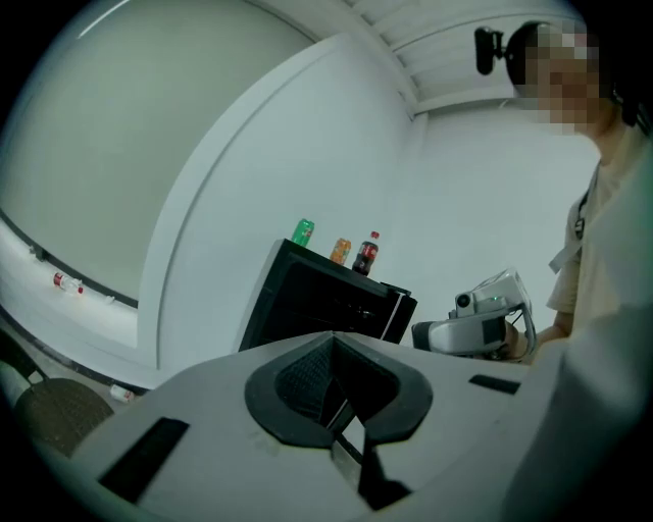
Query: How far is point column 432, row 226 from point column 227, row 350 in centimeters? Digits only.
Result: 123.1
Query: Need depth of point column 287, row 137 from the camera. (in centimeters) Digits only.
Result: 57.3
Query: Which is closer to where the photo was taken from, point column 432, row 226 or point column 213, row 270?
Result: point column 213, row 270
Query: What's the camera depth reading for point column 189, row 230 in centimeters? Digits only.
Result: 44.2
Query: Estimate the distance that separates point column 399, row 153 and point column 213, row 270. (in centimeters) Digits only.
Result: 144.4
